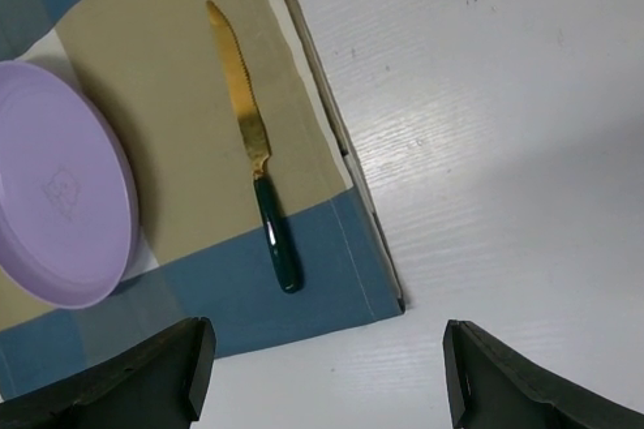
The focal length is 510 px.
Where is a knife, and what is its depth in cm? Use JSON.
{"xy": [278, 236], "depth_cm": 35.1}
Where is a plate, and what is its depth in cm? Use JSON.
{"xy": [46, 184], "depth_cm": 43.1}
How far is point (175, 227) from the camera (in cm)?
39.1
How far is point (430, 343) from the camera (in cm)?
34.0
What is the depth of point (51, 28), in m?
0.383
